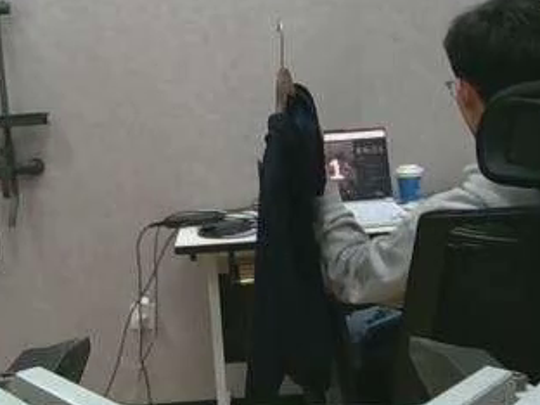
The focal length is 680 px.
**Relative to the camera, is the surface at x=327, y=338 farther off than the surface at x=154, y=210? Yes or no?**
No.

**Estimate how far from the lens the surface at x=518, y=359 is. Answer in m.**
Approx. 1.24 m.

**For my depth test, please say which of the surface at x=274, y=289 and the surface at x=483, y=274 is the farther object.**
The surface at x=274, y=289.

**What's the distance to the surface at x=168, y=63 from the camera position? Answer in m.**
Approx. 2.28 m.

**I want to know how far the surface at x=26, y=220 is from the camera. Answer in m.**
Approx. 2.32 m.

**Distance of the surface at x=168, y=63 relative to the surface at x=154, y=210? Answer in m.**
Approx. 0.51 m.

**Report the point-to-point distance between the surface at x=274, y=289 and the surface at x=483, y=274. Answer in m.**
Approx. 0.42 m.

